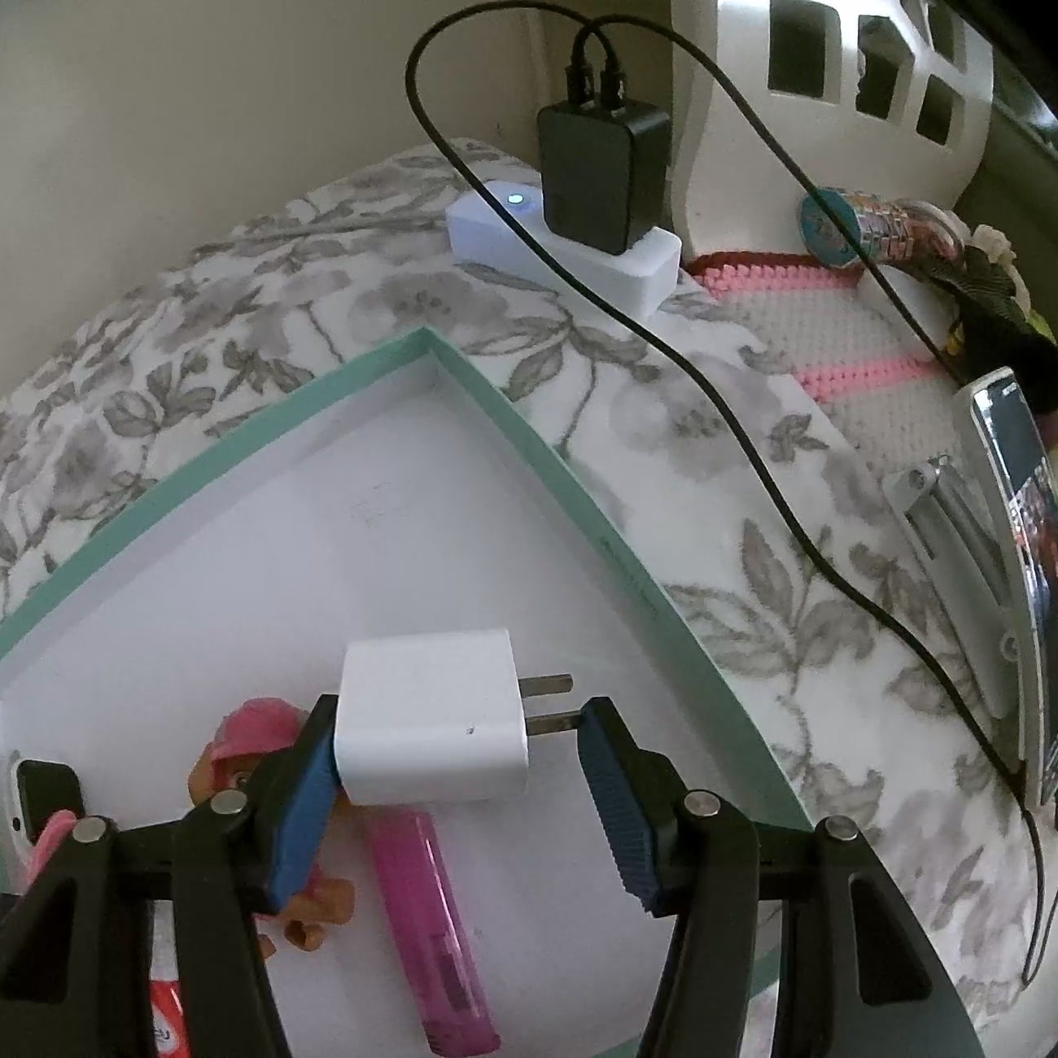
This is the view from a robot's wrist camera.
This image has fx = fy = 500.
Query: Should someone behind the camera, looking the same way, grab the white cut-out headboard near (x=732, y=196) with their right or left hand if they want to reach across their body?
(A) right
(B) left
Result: B
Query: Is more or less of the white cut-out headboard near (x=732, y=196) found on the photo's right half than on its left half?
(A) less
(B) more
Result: B
